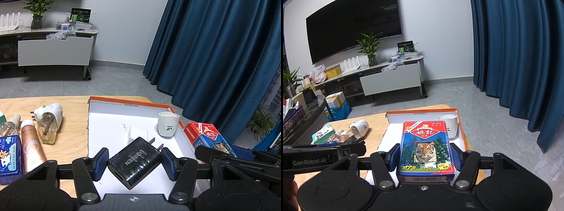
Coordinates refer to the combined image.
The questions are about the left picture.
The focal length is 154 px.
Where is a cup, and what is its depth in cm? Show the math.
Location: (168, 124)
Edges: (166, 137), (169, 111)
Apparent size = √((169 − 166)² + (137 − 111)²) = 26 px
True size ≈ 6.6 cm
Distance = focal length × true size ÷ apparent size = 154 × 6.6 ÷ 26 = 39.1 cm
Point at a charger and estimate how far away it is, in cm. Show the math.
Location: (135, 163)
Edges: (116, 177), (152, 145)
Apparent size = √((152 − 116)² + (177 − 145)²) = 48 px
True size ≈ 4.5 cm
Distance = focal length × true size ÷ apparent size = 154 × 4.5 ÷ 48 = 14.4 cm
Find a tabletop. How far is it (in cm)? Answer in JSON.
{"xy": [70, 107], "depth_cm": 37.6}
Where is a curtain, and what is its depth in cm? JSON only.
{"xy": [227, 48], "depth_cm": 87.9}
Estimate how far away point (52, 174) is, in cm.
7.6
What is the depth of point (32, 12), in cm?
80.4
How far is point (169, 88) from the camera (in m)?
1.496
